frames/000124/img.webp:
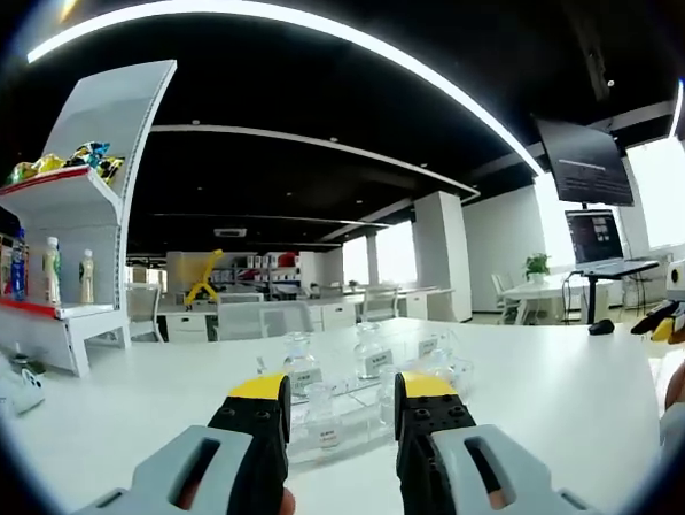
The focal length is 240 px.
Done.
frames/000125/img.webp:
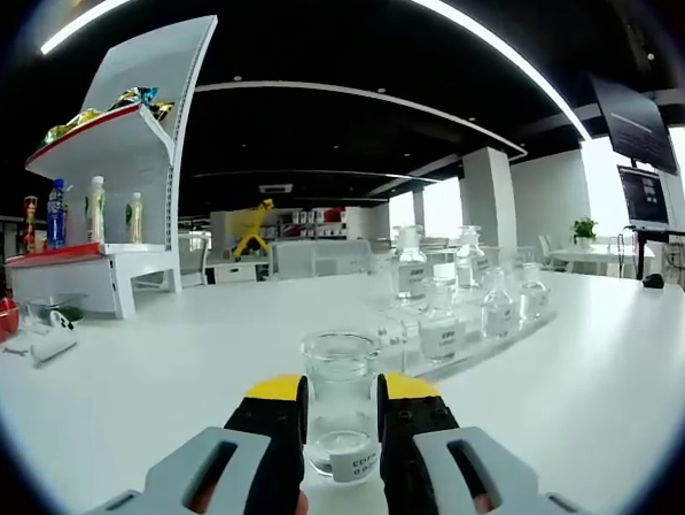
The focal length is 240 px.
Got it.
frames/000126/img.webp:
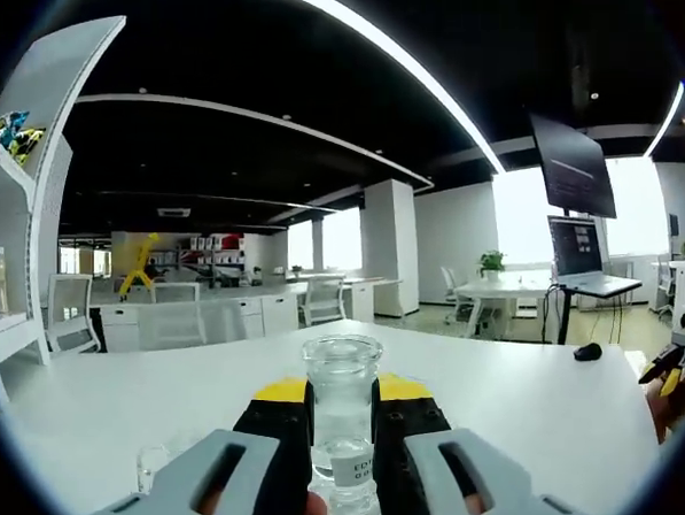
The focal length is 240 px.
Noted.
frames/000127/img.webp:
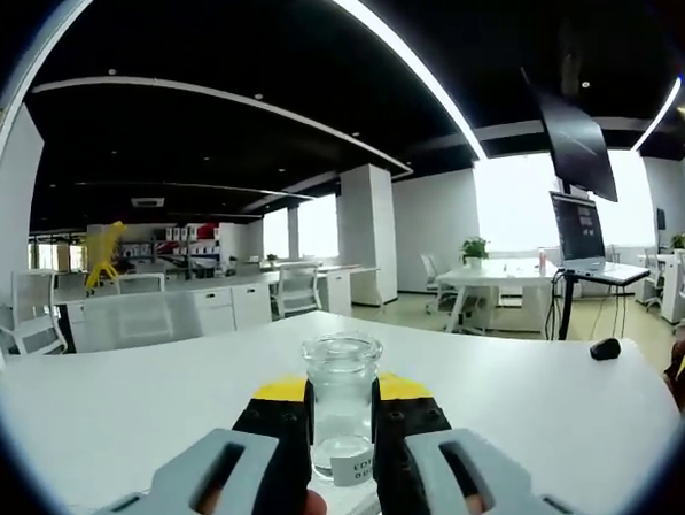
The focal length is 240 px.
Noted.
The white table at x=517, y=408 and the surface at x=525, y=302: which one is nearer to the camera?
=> white table at x=517, y=408
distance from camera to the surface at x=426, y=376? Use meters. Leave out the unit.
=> 0.43
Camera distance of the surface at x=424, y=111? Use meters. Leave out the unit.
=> 2.78
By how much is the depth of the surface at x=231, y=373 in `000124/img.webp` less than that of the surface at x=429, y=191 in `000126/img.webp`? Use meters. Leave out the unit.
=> 4.67
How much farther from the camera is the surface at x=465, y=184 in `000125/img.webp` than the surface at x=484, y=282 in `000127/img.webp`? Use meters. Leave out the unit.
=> 2.53
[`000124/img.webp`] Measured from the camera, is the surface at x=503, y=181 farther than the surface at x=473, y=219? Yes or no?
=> no
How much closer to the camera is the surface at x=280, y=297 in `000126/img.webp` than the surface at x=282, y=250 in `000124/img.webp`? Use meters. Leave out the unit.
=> 3.57
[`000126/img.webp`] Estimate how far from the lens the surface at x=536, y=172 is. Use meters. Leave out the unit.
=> 3.29
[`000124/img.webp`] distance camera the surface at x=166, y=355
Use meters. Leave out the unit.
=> 0.60
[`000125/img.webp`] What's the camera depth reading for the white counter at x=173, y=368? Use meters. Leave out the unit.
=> 0.22
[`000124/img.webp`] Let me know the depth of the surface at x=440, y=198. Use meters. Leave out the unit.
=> 4.29
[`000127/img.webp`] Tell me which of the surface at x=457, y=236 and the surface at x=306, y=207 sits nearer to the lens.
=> surface at x=457, y=236
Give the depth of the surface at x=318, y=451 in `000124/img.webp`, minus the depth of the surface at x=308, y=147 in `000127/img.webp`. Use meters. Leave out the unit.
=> -3.36
